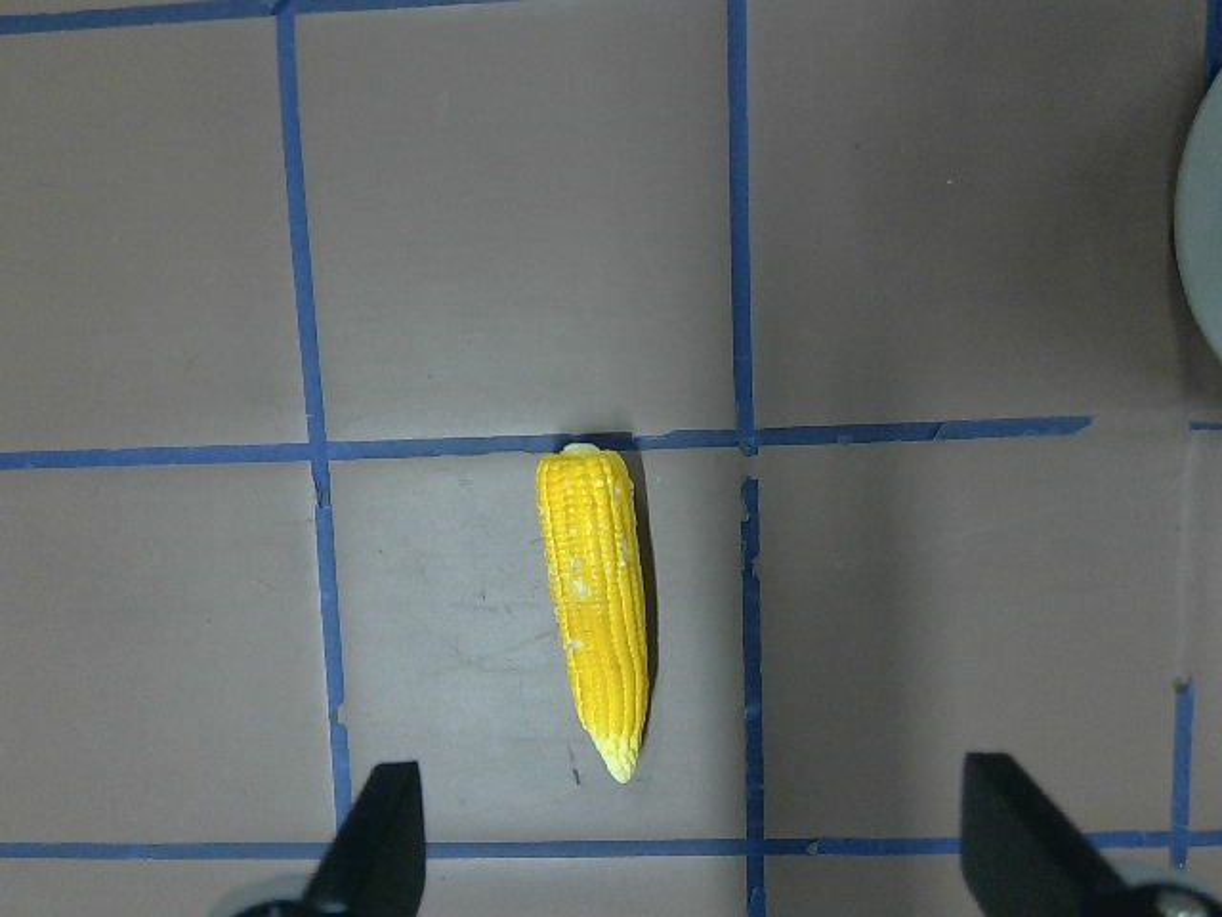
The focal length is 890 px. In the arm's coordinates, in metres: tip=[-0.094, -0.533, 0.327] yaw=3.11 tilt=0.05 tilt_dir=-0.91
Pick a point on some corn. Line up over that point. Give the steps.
Corn: pixel (587, 516)
Spot straight below the gripper: (664, 520)
Offset right in the picture ≈ -0.039 m
Offset up in the picture ≈ 0.009 m
Picture right, in the arm's axes = (cos(yaw), sin(yaw)) = (cos(3.11), sin(3.11)) = (-1.000, 0.032)
Picture up, in the arm's axes = (-sin(yaw), cos(yaw)) = (-0.032, -1.000)
Move = offset right · picture right + offset up · picture up = -0.039 · (-1.000, 0.032) + 0.009 · (-0.032, -1.000) = (0.039, -0.010) m
Goal = tip + move = (-0.094, -0.533) + (0.039, -0.010) = (-0.055, -0.543) m
Distance to move = √(0.039² + (-0.010)²) = 0.040 m
Already lined up (within 0.02 m)? 0.040 ≥ 0.02, so no
